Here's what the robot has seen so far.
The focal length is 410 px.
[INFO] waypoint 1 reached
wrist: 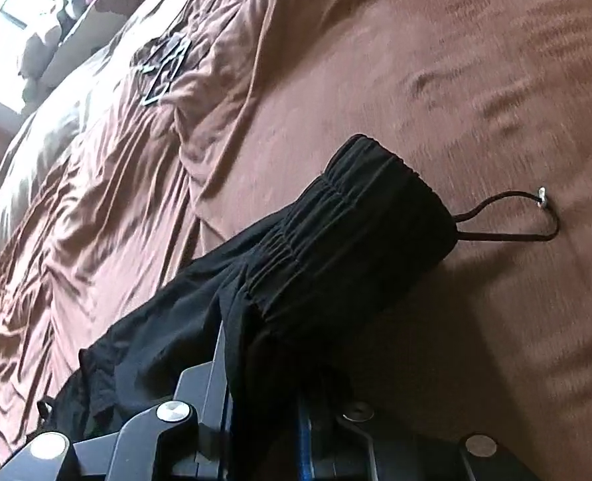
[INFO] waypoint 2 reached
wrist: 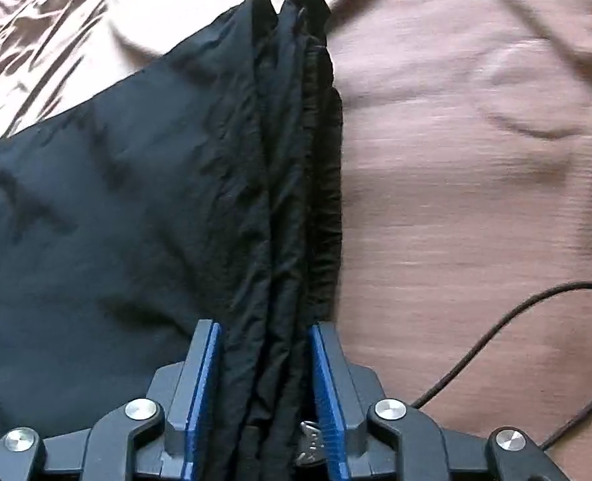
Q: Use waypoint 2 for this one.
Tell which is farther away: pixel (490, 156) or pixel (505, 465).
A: Pixel (490, 156)
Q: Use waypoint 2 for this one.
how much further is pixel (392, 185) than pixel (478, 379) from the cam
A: About 4.1 cm
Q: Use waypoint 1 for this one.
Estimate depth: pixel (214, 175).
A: About 32.1 cm
